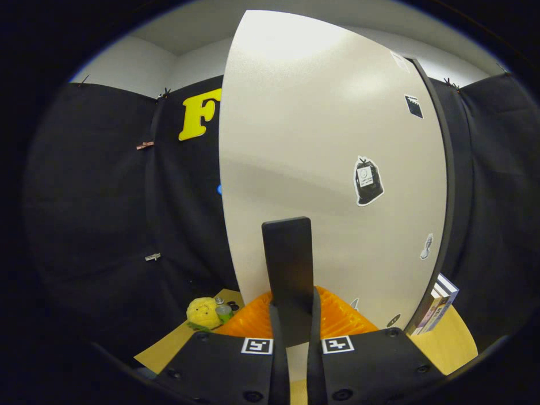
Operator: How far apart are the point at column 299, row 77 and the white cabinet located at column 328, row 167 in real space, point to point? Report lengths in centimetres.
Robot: 9 cm
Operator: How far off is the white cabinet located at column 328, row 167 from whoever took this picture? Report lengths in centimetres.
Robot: 13 cm
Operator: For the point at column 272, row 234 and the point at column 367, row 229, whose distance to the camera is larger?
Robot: the point at column 367, row 229
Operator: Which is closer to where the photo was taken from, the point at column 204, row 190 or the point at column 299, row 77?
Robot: the point at column 299, row 77
